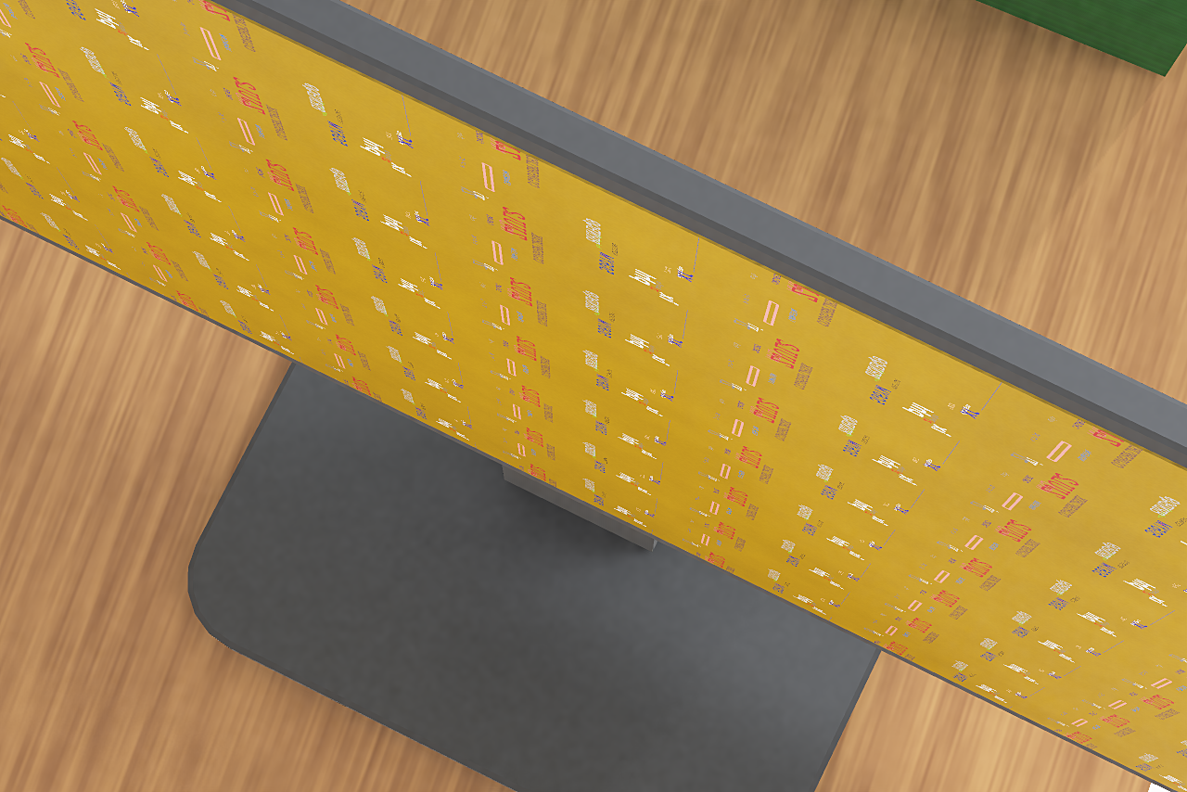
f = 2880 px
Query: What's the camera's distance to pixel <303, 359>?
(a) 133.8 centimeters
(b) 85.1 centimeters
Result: (b) 85.1 centimeters
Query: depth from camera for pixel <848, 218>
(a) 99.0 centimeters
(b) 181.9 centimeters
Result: (a) 99.0 centimeters
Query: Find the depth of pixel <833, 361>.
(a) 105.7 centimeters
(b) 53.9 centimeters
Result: (b) 53.9 centimeters
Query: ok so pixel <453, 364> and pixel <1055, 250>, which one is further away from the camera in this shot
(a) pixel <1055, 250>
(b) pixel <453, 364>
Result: (a) pixel <1055, 250>
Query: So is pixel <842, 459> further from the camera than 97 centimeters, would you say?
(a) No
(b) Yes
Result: (a) No
